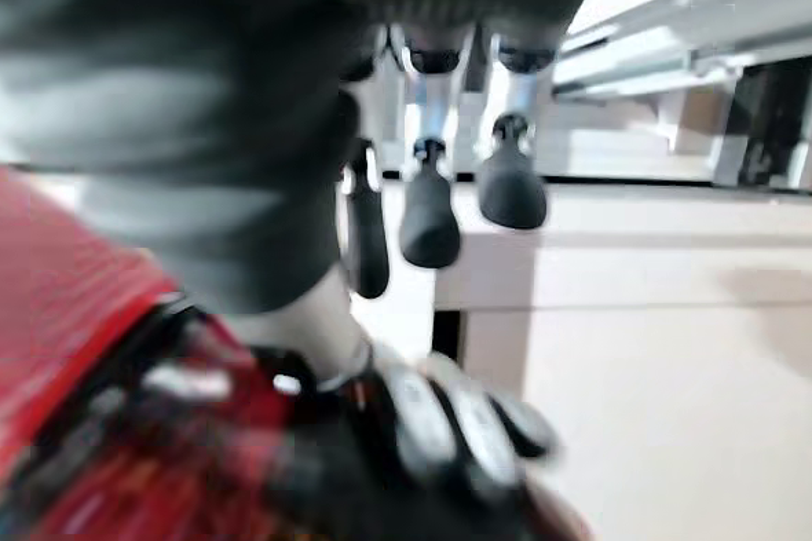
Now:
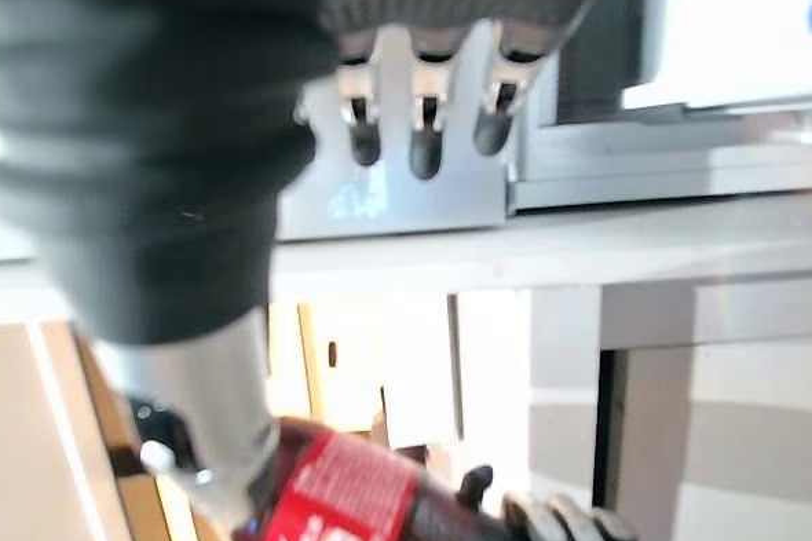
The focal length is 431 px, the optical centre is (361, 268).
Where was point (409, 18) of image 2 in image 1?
on the gripper
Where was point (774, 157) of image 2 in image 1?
[629, 146]
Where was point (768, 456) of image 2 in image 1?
[616, 434]
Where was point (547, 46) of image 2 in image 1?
on the gripper
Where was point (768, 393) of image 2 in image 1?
[614, 367]
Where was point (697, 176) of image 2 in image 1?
[559, 158]
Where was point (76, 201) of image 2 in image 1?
moved
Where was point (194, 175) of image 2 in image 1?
on the gripper
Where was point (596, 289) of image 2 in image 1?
hidden
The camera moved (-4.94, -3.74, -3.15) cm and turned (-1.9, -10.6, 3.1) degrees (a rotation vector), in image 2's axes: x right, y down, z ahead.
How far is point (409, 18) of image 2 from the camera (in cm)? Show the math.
Match in image 1: it moves with the camera, so can't triangulate
Depth ≈ 7.9 cm
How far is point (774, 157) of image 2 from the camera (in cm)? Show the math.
Match in image 1: (629, 146)
Lens distortion: small
With the camera's turn undone = (629, 146) rotated by (1.9, 10.6, -3.1) degrees = (751, 92)
Disparity in y = 92 - 157 = -65 px
Pixels from centre = 92 - 268 = -176 px
Depth = (focal length · move down - pixels from centre · move ahead) / disparity = (431 · (-3.74) - (-176) · (-3.15)) / (-65) = (-1611.94 - 554.4) / (-65) = -2166.34 / (-65) = 33.3 cm
